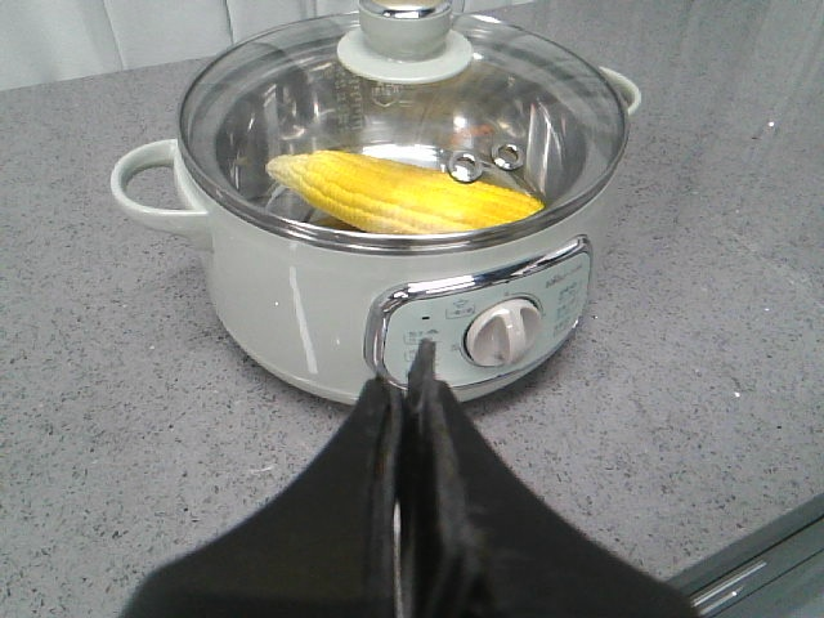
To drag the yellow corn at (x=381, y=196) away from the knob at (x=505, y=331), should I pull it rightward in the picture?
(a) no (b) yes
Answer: a
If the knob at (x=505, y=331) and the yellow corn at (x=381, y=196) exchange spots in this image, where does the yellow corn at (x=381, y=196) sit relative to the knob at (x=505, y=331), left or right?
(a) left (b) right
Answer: b
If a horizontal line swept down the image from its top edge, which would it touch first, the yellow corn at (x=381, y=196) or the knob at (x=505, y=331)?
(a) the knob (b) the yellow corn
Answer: b
